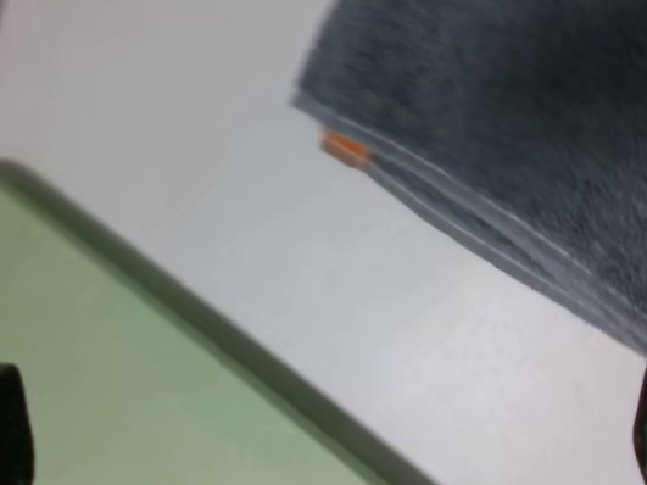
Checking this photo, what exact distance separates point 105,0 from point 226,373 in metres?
0.16

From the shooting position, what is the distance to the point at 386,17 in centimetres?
21.6

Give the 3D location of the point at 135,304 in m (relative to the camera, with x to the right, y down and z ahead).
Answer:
(-0.079, 0.026, 0.311)

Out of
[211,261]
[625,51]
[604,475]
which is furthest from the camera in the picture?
[211,261]

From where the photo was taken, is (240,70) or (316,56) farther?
(240,70)

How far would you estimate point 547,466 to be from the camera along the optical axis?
9.67 inches

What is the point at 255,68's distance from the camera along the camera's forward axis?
0.874ft

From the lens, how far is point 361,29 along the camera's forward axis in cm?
21.8

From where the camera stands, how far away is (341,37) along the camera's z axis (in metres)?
0.22

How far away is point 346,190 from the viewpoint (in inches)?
10.20

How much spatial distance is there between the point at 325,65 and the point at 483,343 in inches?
4.11

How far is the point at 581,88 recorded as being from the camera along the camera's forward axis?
0.20 m

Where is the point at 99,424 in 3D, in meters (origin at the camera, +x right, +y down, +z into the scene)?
(-0.035, 0.029, 0.117)

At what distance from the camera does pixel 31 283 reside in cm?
33.9

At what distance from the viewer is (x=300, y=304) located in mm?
278

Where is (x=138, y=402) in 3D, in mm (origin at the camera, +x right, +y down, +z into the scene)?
(-81, 70, 322)

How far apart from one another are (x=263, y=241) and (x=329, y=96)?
76 mm

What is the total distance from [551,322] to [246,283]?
114 millimetres

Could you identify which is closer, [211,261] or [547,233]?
[547,233]

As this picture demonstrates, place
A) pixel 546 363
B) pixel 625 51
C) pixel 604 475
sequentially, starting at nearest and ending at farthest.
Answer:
1. pixel 604 475
2. pixel 625 51
3. pixel 546 363

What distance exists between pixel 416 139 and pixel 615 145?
0.180 ft

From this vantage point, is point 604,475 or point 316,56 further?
point 316,56

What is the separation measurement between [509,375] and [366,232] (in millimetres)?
67
